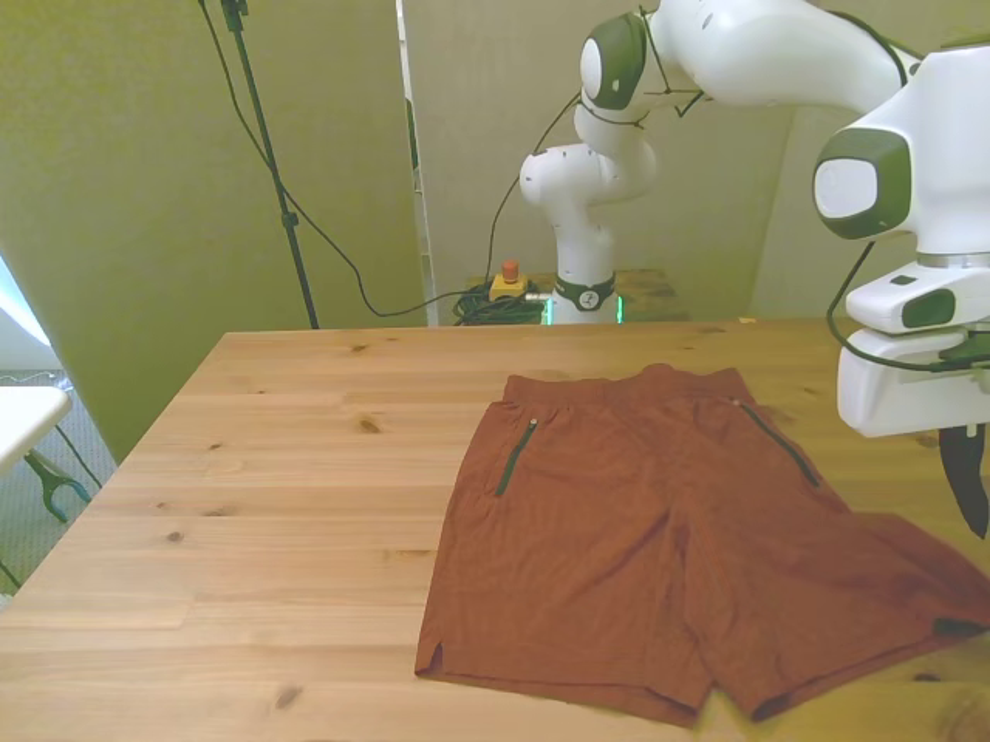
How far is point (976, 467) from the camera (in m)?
0.443
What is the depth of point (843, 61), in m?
0.564
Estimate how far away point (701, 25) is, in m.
0.594
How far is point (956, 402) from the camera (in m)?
0.425
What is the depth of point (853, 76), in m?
0.568
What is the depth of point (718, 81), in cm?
60.5
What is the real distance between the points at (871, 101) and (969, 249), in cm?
24.8
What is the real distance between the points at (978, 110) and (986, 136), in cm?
1.6
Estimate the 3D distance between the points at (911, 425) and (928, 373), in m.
0.039
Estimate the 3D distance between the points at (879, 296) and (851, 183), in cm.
9.0
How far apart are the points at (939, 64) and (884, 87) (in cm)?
18.5
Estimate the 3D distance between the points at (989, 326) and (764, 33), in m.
0.331
